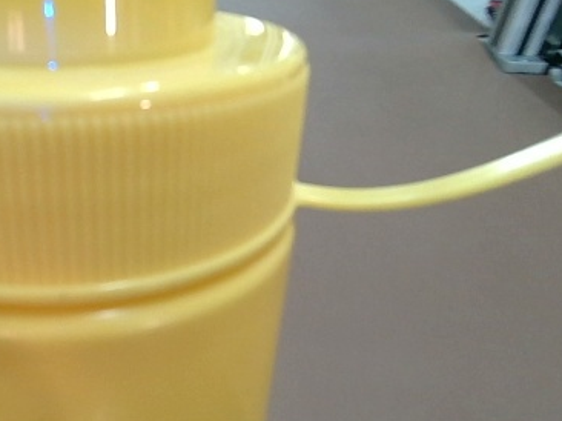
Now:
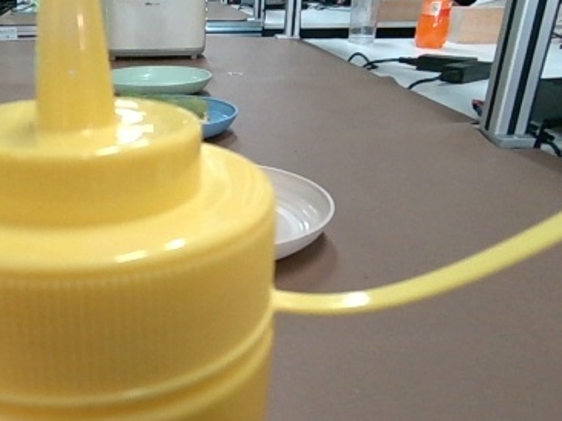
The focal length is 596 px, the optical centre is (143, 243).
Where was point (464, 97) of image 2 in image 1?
out of view
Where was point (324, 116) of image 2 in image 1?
[315, 11]
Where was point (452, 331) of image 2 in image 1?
[378, 346]
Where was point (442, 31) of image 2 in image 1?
out of view
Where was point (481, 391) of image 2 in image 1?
out of view
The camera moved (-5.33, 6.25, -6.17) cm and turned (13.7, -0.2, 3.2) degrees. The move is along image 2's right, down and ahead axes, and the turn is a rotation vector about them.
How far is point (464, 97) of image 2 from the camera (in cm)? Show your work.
In image 1: out of view, so can't triangulate
Estimated depth ≈ 97.2 cm
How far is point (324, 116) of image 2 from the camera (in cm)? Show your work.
In image 1: (315, 11)
Lens distortion: small
Corrected for the turn = (315, 11) rotated by (-13.7, 0.2, -3.2) degrees = (298, 155)
Disparity in y = 155 - 116 = 39 px
Pixels from centre = 155 - 243 = -88 px
Depth = (focal length · move down - pixels from centre · move ahead) / disparity = (596 · 6.25 - (-88) · (-6.17)) / 39 = (3725 - 542.96) / 39 = 3182.04 / 39 = 81.6 cm
